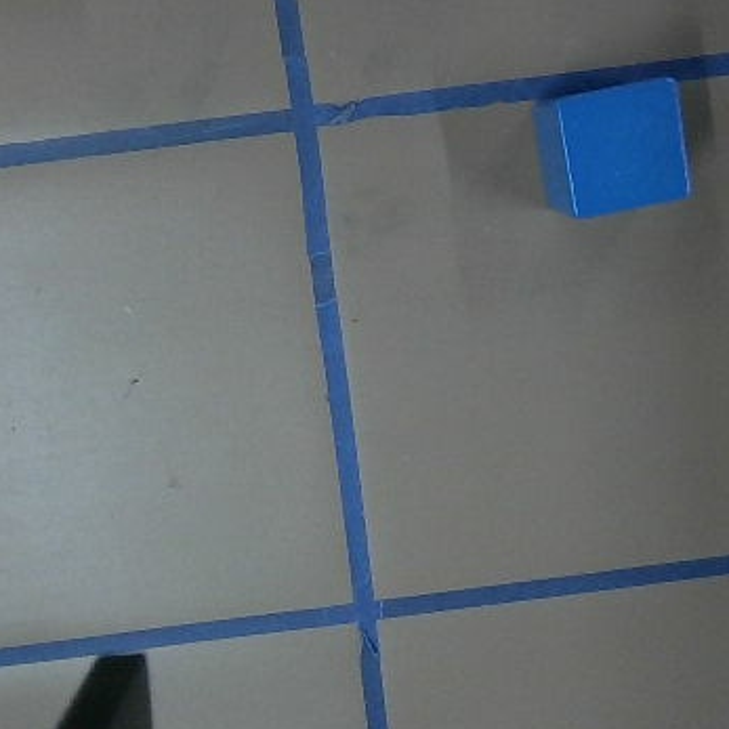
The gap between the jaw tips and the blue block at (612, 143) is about 27.8 cm.
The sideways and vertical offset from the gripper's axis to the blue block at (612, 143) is 8.4 cm right and 10.4 cm up.
